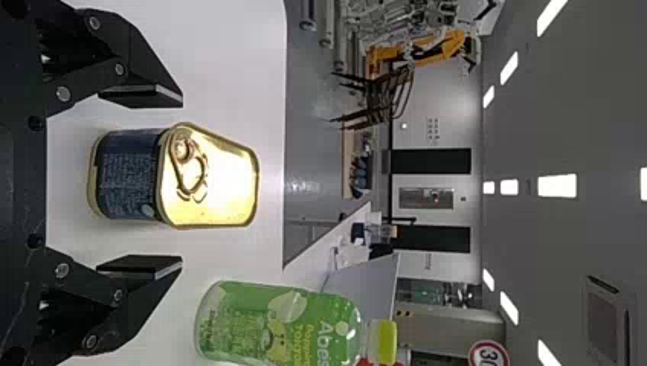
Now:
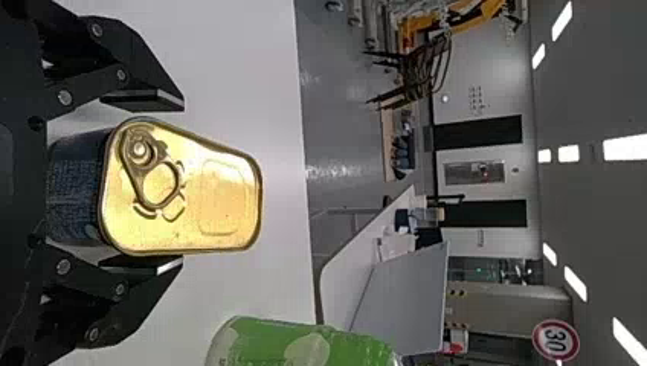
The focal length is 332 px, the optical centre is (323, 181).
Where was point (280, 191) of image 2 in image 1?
[263, 181]
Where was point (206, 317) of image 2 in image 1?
[200, 276]
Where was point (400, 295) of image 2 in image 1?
[353, 299]
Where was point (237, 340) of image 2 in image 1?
[225, 297]
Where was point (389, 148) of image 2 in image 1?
[349, 167]
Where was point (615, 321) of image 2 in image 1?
[540, 342]
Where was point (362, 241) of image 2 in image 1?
[320, 248]
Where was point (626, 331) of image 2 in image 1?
[549, 352]
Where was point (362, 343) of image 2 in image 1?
[332, 300]
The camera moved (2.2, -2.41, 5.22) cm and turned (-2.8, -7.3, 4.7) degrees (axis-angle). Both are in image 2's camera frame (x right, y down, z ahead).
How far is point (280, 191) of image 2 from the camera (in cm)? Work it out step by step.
In image 1: (263, 181)
Lens distortion: small
With the camera's turn undone = (263, 181) rotated by (2.8, 7.3, -4.7) degrees = (305, 168)
Parallax in x = 305 - 280 = 25 px
Pixels from centre = 305 - 323 = -18 px
Depth = (focal length * move right - pixels from centre * move ahead) / parallax = (332 * 2.2 - (-18) * 5.22) / 25 = (730.4 - (-93.96)) / 25 = 824.36 / 25 = 33.0 cm
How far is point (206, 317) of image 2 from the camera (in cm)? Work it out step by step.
In image 1: (200, 276)
Lens distortion: small
With the camera's turn undone = (200, 276) rotated by (2.8, 7.3, -4.7) degrees = (254, 263)
Parallax in y = 263 - 317 = -54 px
Pixels from centre = 263 - 181 = 82 px
Depth = (focal length * move down - pixels from centre * move ahead) / parallax = (332 * (-2.41) - 82 * 5.22) / (-54) = (-800.12 - 428.04) / (-54) = -1228.16 / (-54) = 22.7 cm
